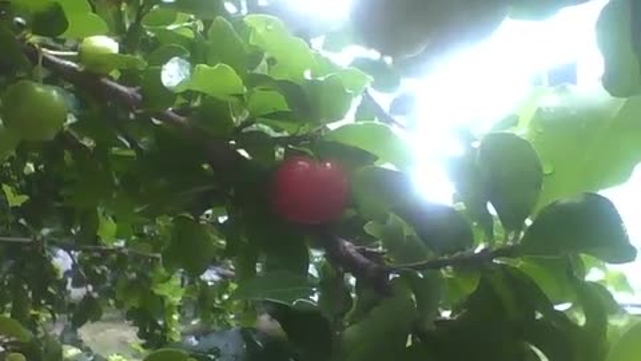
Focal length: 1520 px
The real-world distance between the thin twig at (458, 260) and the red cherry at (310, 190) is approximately 0.050 m.
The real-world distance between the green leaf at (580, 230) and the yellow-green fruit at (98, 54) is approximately 0.165 m.
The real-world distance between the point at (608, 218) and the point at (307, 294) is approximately 0.102 m.
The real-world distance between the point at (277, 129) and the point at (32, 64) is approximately 0.081 m.
